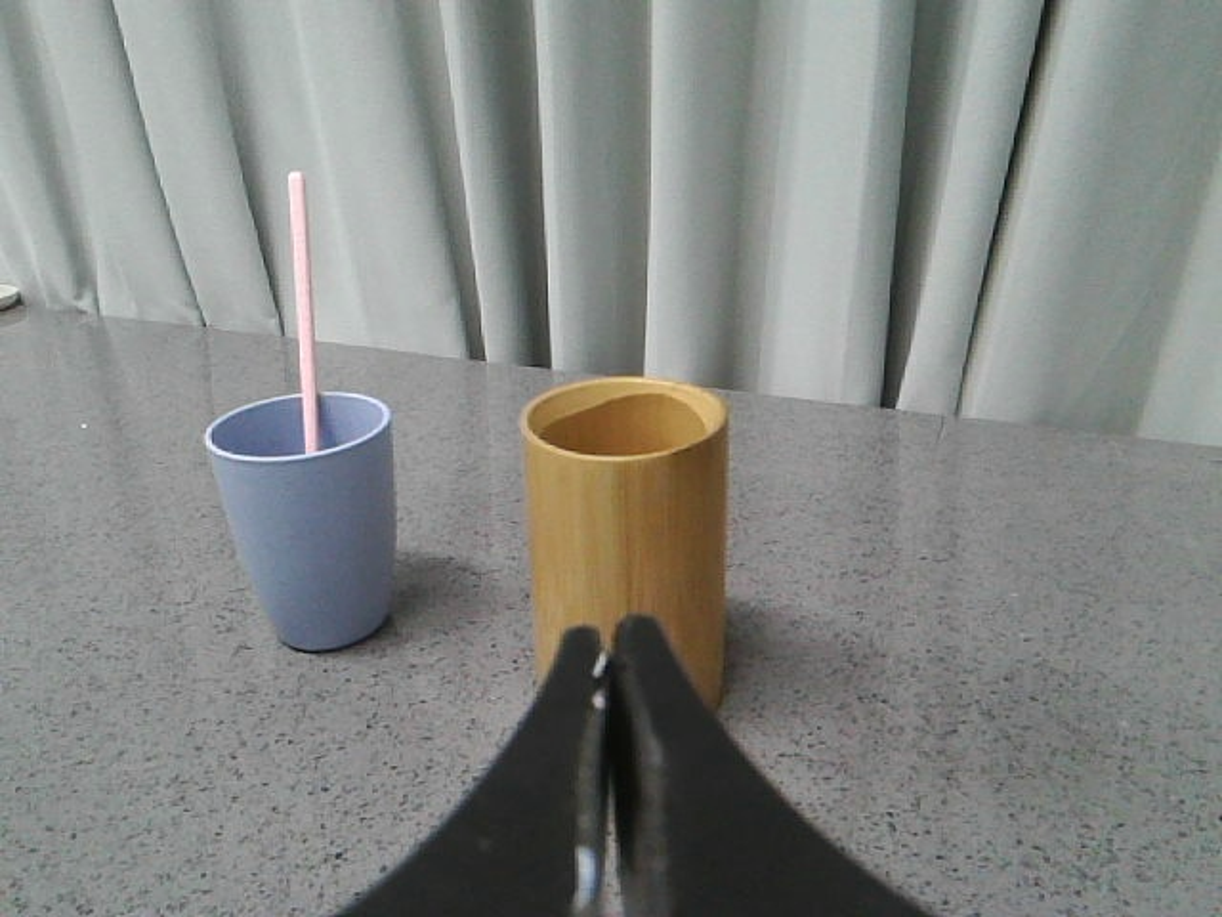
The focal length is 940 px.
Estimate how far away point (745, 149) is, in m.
0.698
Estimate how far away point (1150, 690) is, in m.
0.402
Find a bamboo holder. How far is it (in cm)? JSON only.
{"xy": [642, 430], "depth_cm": 39.8}
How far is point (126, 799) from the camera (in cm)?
35.9
